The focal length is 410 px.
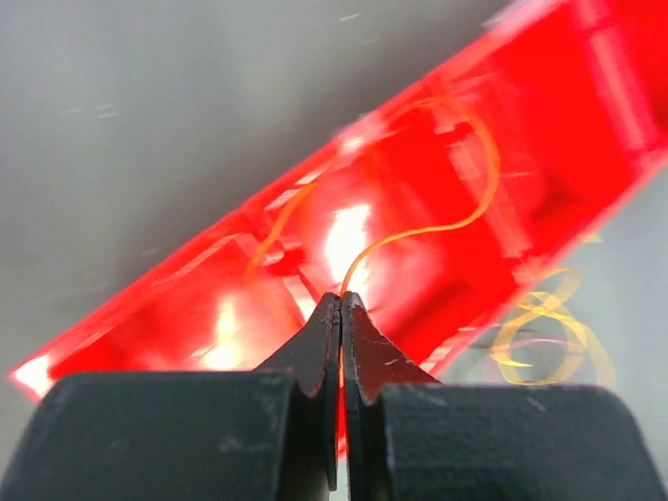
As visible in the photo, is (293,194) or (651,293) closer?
(293,194)

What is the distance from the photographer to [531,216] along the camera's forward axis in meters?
0.346

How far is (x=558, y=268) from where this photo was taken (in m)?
0.365

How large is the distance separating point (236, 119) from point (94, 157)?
3.40 inches

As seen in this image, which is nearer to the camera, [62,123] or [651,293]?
[62,123]

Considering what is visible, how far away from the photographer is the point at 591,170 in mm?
312

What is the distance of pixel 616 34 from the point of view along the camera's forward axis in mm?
253

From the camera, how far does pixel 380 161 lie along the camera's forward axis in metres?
0.293

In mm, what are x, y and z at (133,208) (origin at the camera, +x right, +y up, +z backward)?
(-126, 26, -247)

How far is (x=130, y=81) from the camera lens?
0.239 meters

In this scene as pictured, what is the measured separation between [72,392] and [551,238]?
33.5 centimetres

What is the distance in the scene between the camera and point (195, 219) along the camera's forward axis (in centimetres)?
25.9

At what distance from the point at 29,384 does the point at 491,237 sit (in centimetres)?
24.7

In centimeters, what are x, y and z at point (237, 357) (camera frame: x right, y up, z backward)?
(-6.9, -7.2, -27.7)

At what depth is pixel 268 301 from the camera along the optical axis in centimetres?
28.1

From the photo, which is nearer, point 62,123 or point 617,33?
point 62,123

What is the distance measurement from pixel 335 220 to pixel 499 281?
0.393 ft
